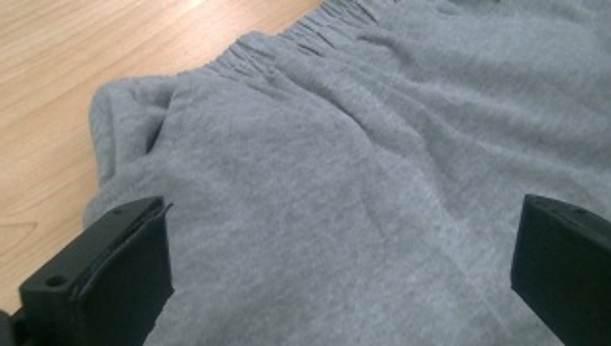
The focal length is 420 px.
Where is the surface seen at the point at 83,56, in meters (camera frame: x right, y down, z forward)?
(-0.131, -0.069, 0.246)

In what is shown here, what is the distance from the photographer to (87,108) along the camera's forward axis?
0.225 metres

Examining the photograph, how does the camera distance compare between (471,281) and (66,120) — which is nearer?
(471,281)

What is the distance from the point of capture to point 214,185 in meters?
0.162

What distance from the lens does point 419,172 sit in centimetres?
20.6

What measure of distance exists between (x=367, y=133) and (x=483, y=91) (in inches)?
2.74

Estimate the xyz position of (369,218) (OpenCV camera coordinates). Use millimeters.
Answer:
(28, 20, 180)

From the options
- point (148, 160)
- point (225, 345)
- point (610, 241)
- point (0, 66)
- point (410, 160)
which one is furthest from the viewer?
point (0, 66)

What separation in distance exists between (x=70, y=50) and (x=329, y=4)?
0.523 feet

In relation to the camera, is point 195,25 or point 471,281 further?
point 195,25

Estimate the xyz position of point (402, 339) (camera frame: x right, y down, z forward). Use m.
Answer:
(0.037, 0.064, 0.158)

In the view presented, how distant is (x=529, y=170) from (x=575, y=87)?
59mm

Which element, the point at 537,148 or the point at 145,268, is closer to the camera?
the point at 145,268

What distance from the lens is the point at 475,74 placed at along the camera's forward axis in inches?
8.97

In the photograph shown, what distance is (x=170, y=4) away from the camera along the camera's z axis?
0.904 ft

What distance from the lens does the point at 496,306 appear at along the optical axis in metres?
0.176

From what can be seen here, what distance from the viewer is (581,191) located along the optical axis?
0.206m

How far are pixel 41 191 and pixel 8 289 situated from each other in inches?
1.89

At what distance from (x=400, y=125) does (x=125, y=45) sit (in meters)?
0.170

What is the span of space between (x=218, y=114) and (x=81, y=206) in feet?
0.268

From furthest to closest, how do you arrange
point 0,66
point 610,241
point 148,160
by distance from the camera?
point 0,66 > point 148,160 > point 610,241

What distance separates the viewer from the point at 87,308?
6.3cm

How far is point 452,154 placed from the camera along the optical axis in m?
0.209
